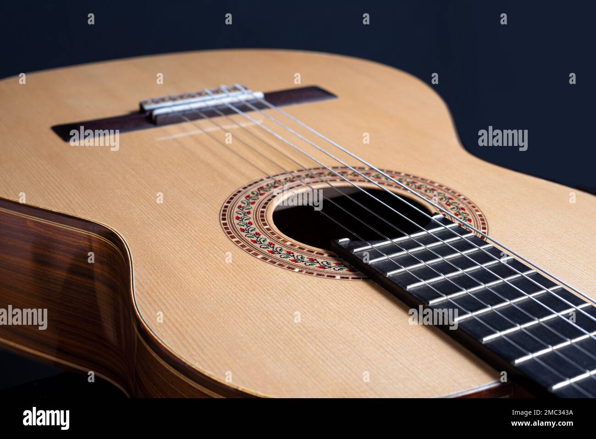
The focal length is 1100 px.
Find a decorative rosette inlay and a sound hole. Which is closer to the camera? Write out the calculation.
Decorative rosette inlay: pixel (306, 258), depth ≈ 50.7 cm
Sound hole: pixel (355, 222), depth ≈ 59.7 cm
Depths: 50.7 < 59.7
Closer: decorative rosette inlay
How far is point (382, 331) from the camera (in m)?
0.462
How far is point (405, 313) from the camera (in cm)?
47.3
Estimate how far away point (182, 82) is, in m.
0.716
